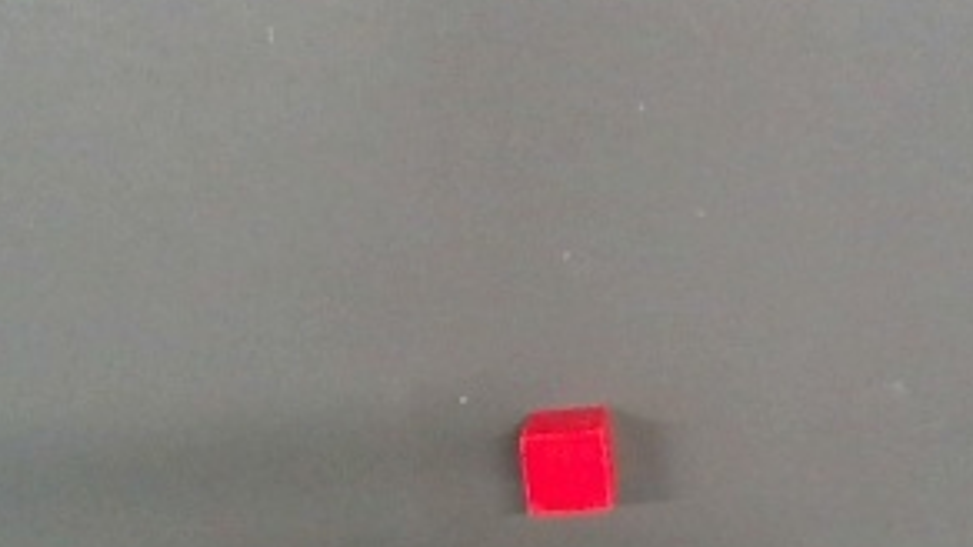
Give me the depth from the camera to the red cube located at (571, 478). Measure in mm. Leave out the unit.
536
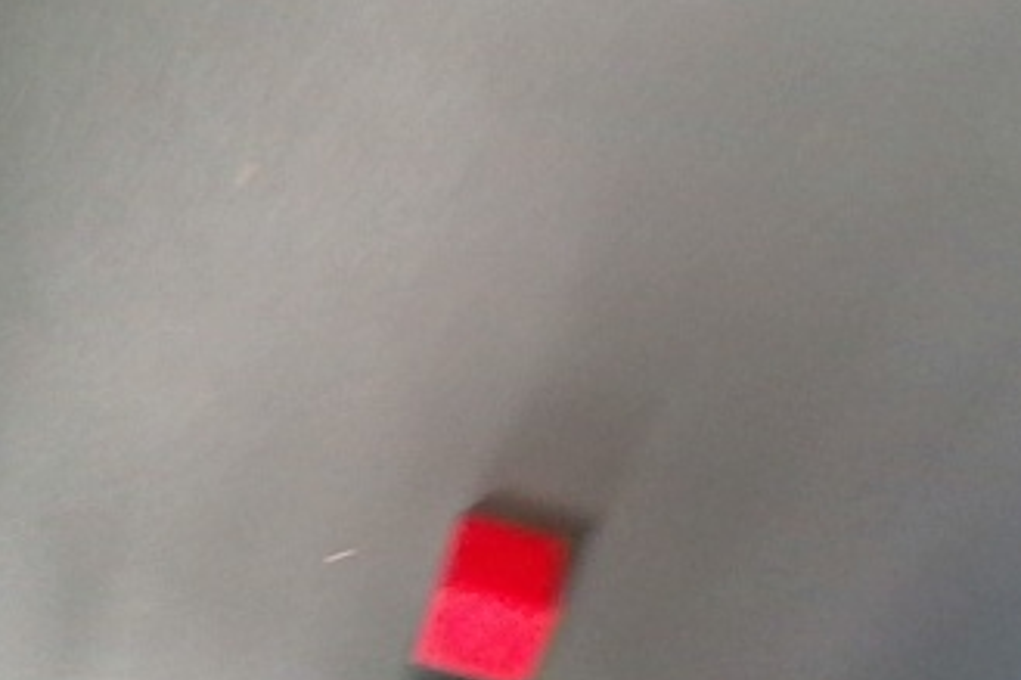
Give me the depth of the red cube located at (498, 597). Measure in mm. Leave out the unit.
356
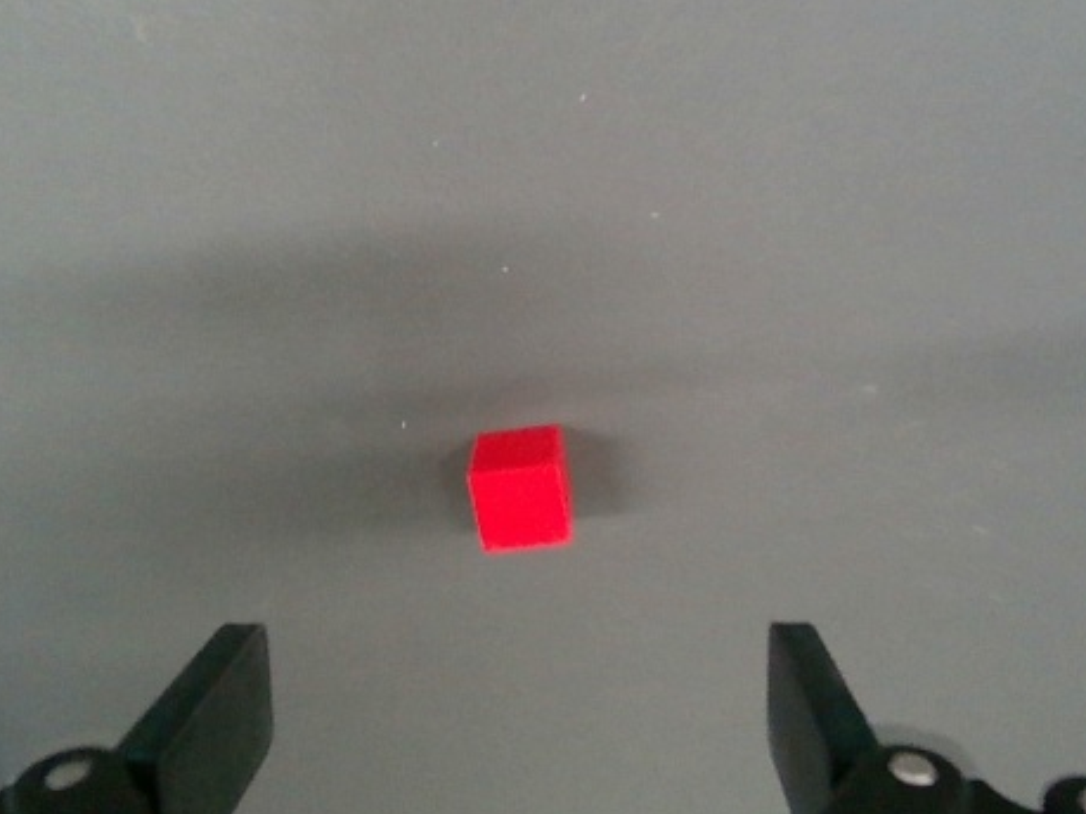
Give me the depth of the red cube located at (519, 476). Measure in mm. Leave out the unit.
342
